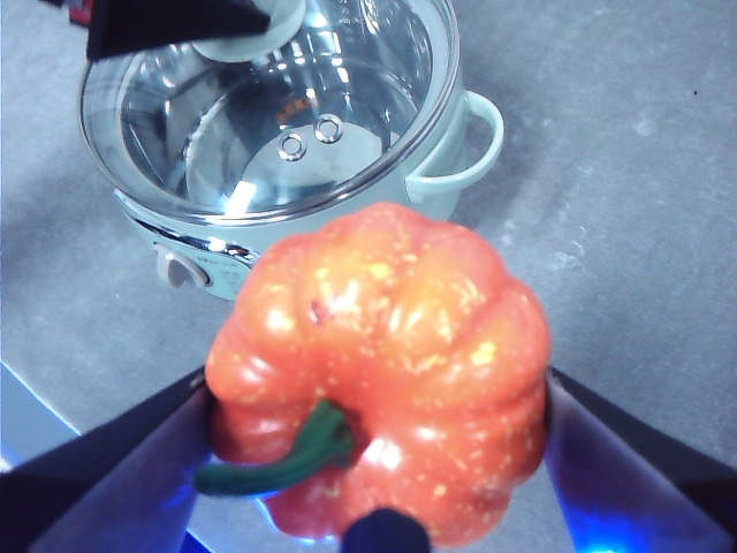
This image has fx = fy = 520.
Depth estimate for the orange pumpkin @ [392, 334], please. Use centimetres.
9.8 cm
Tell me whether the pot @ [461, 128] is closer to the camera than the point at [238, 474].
no
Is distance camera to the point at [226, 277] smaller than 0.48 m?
yes
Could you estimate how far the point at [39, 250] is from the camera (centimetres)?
45.9 cm
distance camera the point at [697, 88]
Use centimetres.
44.1 cm
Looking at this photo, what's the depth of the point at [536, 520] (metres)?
0.318 m
